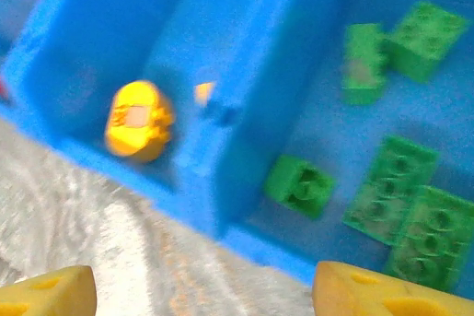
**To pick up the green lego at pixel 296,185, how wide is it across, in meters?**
~0.043 meters

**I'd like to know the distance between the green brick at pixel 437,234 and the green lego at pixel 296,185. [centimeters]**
~8.6 centimeters

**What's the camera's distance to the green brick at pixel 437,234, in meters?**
~0.210 meters

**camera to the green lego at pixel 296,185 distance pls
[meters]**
~0.247 meters

